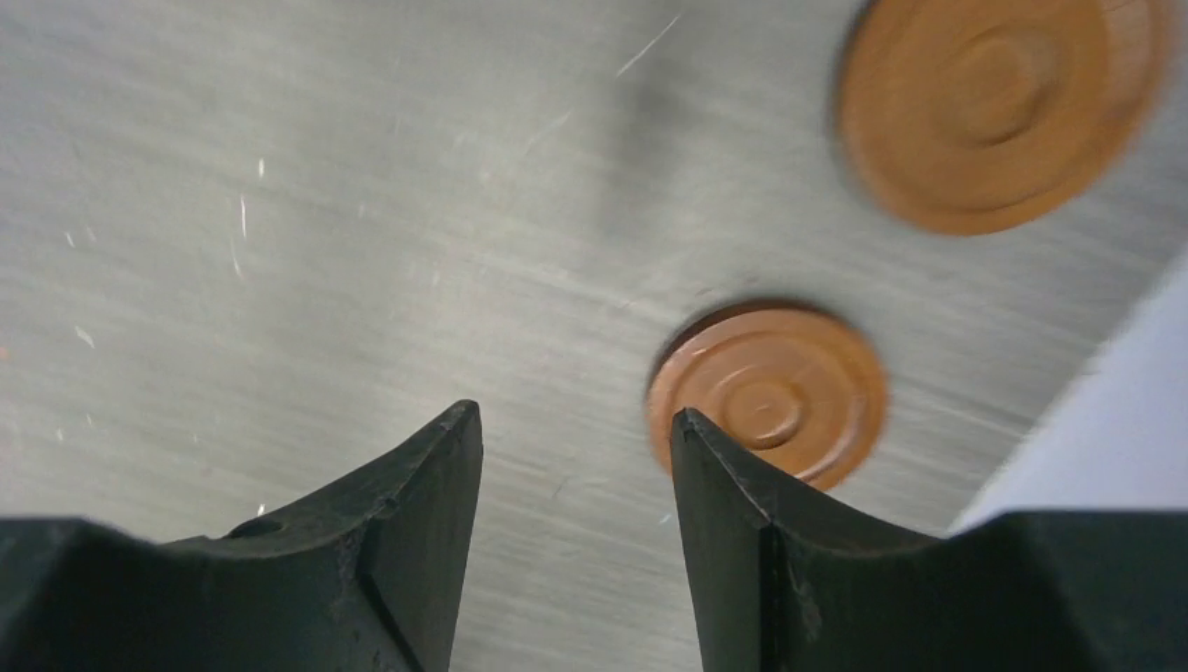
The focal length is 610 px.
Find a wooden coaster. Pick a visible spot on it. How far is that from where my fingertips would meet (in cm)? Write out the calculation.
Where the fingertips would meet: pixel (574, 417), depth ≈ 14.9 cm
Wooden coaster: pixel (996, 98), depth ≈ 21.8 cm
Forward = object depth − fingertip depth = 21.8 − 14.9 = 6.9 cm
Right of the fingertips ≈ 15.3 cm
Down from the fingertips ≈ -10.7 cm
Straight-line distance = √(forward² + right² + down²) = √(6.9² + 15.3² + (-10.7)²) = 19.9 cm
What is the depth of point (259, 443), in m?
0.321
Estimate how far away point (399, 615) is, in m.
0.081
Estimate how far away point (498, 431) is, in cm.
30.8
